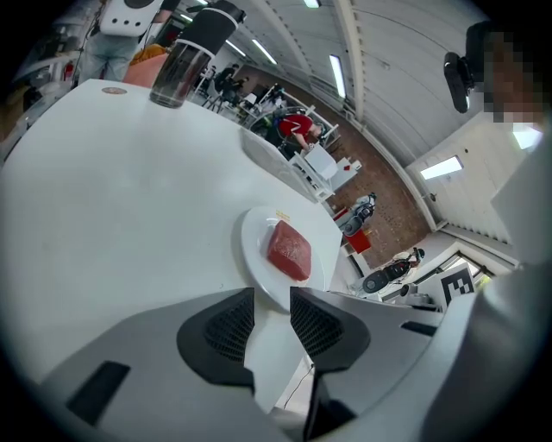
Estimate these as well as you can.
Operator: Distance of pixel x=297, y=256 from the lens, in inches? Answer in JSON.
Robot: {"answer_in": 5.8}
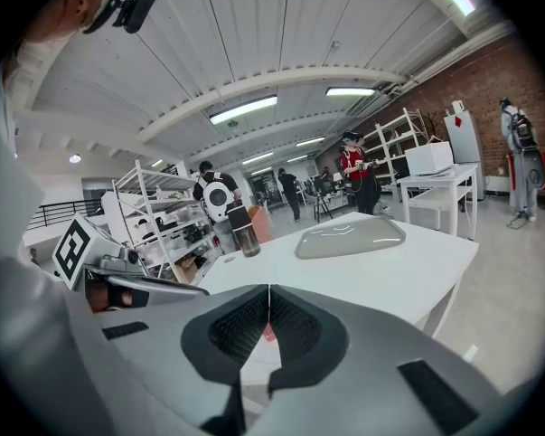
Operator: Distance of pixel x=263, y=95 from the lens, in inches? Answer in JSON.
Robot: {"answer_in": 81.7}
